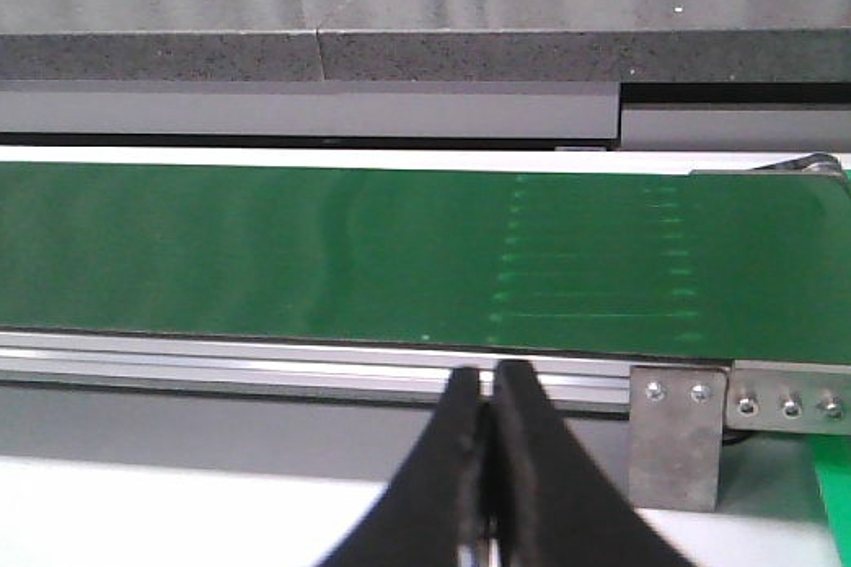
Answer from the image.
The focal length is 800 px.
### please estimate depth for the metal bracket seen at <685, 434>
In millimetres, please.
301 mm

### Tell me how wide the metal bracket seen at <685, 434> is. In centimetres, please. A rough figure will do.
3 cm

